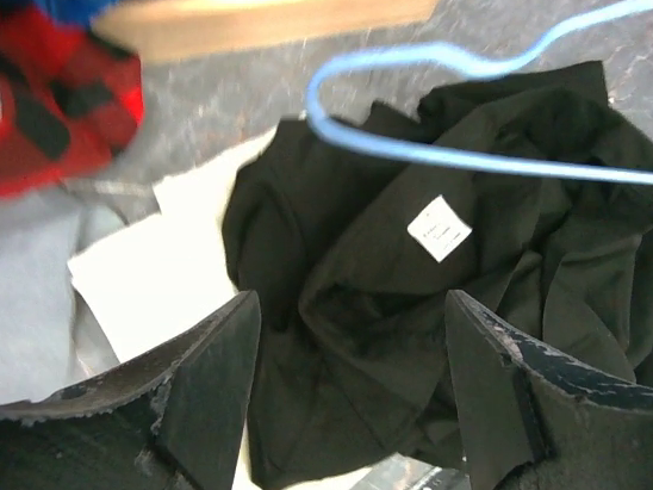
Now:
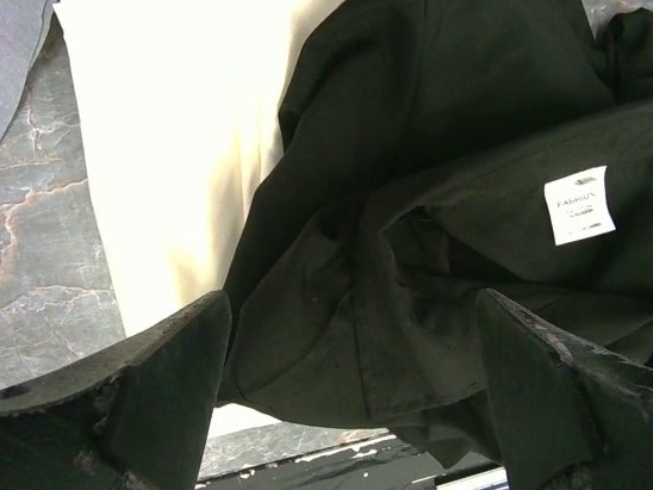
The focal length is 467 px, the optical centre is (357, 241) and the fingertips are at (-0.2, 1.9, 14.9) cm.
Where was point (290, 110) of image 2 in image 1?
[233, 268]
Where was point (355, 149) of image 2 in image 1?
[280, 270]
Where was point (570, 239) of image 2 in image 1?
[446, 252]
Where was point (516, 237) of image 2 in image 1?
[410, 271]
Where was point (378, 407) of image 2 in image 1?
[385, 436]
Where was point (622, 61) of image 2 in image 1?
[438, 124]
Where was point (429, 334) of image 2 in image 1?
[375, 361]
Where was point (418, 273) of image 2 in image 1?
[359, 327]
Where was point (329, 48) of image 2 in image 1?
[238, 220]
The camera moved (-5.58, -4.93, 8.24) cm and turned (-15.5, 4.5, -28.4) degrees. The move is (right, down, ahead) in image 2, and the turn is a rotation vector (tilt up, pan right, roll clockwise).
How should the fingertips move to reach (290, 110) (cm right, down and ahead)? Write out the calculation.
In image 1: (233, 268)
Lens distortion: small
Corrected for the turn = (233, 268) rotated by (15.5, -4.5, 28.4) degrees = (223, 68)
Parallax in x = 223 - 290 = -67 px
Pixels from centre = 223 - 357 = -134 px
Depth = (focal length · move right - pixels from centre · move ahead) / parallax = (467 · (-5.58) - (-134) · 8.24) / (-67) = (-2605.86 - (-1104.16)) / (-67) = -1501.7 / (-67) = 22.4 cm
Right of the camera = (x - centre x) · depth / focal length = (290 - 357) · 22.4 / 467 = -3.2 cm
Down from the camera = (y - centre y) · depth / focal length = (110 - 241) · 22.4 / 467 = -6.3 cm
Offset = (right, down, depth) - fingertips = (-3.2, -6.3, 22.4) - (-0.2, 1.9, 14.9) = (-3.0, -8.2, 7.5) cm
Between the fingers? no
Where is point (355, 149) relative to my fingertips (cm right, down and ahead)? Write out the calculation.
In image 1: (280, 270)
Lens distortion: small
Corrected for the turn = (280, 270) rotated by (15.5, -4.5, 28.4) degrees = (267, 95)
Parallax in x = 267 - 355 = -88 px
Pixels from centre = 267 - 357 = -90 px
Depth = (focal length · move right - pixels from centre · move ahead) / parallax = (467 · (-5.58) - (-90) · 8.24) / (-88) = (-2605.86 - (-741.6)) / (-88) = -1864.26 / (-88) = 21.2 cm
Right of the camera = (x - centre x) · depth / focal length = (355 - 357) · 21.2 / 467 = -0.1 cm
Down from the camera = (y - centre y) · depth / focal length = (149 - 241) · 21.2 / 467 = -4.2 cm
Offset = (right, down, depth) - fingertips = (-0.1, -4.2, 21.2) - (-0.2, 1.9, 14.9) = (0.1, -6.1, 6.3) cm
Between the fingers? no
